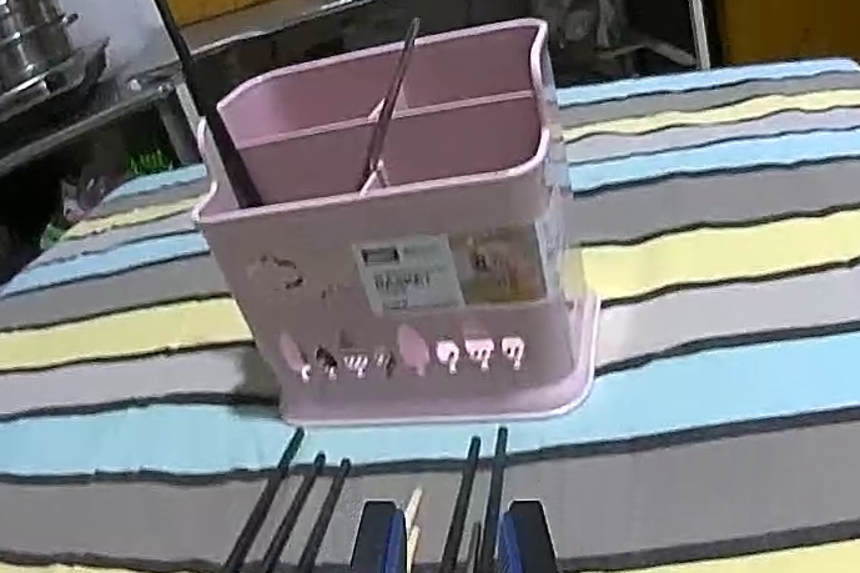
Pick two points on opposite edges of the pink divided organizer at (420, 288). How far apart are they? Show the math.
Real size ≈ 17.1 cm
Opposite edges: (358, 52), (427, 420)
Size in the image = √((427 - 358)² + (420 - 52)²) = 374 px
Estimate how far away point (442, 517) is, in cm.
28.4
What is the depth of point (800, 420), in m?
0.267
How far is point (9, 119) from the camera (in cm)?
119.8
